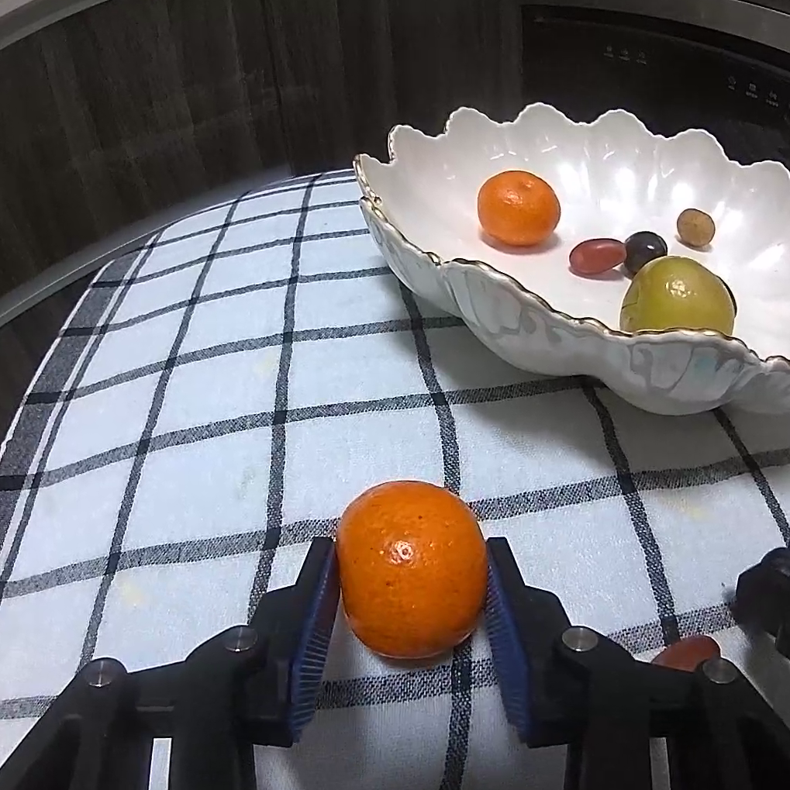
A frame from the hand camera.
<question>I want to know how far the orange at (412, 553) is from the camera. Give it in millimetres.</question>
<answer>Around 100 millimetres</answer>
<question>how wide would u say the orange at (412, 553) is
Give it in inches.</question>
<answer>Around 1.3 inches</answer>
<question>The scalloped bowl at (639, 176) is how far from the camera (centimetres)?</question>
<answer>Around 27.4 centimetres</answer>
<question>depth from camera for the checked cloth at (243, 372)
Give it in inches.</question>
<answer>Around 8.0 inches</answer>
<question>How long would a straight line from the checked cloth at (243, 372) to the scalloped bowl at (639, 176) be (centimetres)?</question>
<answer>Around 29.1 centimetres</answer>
